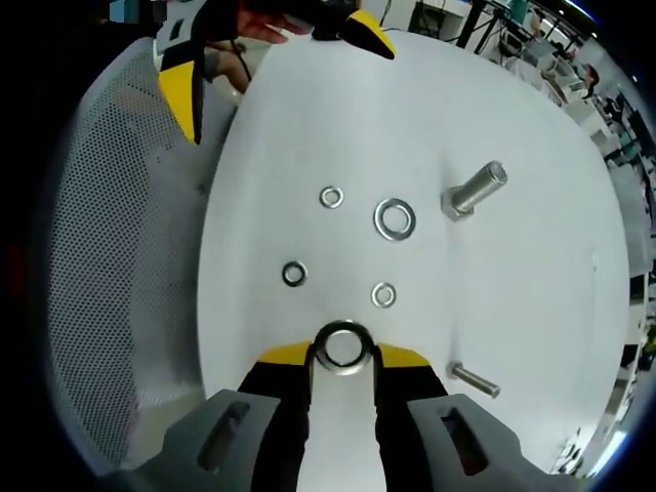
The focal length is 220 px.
The z-distance from the camera to the large washer located at (343, 328) is 127 mm.
Seen from the camera, the spot at pixel (514, 242) lies at a depth of 173 mm.
The estimated depth of the spot at pixel (178, 149) from the camera is 147 mm.
The distance from the spot at pixel (427, 327) to the large washer located at (343, 328) is 77 mm.
